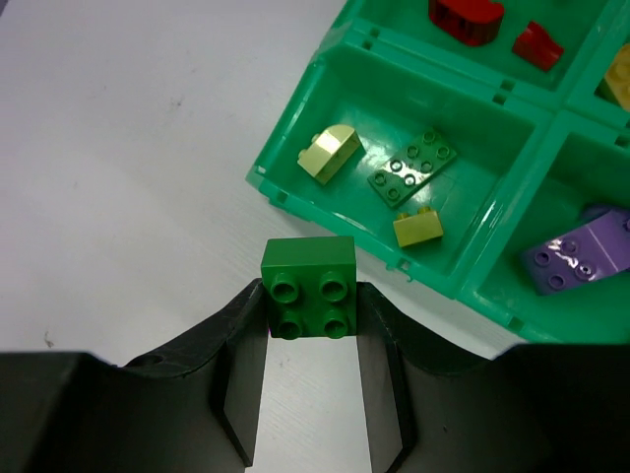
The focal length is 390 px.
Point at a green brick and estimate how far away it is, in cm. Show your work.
Position in the image: (309, 273)
Endpoints: (307, 237), (311, 336)
Span in pixels = sqrt((311 - 307)^2 + (336 - 237)^2) = 99 px
True span: about 3.6 cm
Depth = focal length * true span / span in pixels = 390 * 3.6 / 99 = 14.2 cm
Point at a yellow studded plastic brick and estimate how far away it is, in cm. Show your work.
Position in the image: (331, 148)
Endpoints: (308, 173), (349, 126)
Span in pixels = sqrt((349 - 308)^2 + (173 - 126)^2) = 62 px
True span: about 4.7 cm
Depth = focal length * true span / span in pixels = 390 * 4.7 / 62 = 29.6 cm
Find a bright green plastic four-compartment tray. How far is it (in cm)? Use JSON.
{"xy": [541, 145], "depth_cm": 21.0}
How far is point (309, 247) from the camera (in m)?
0.137
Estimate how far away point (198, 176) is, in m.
0.364
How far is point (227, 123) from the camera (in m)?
0.361
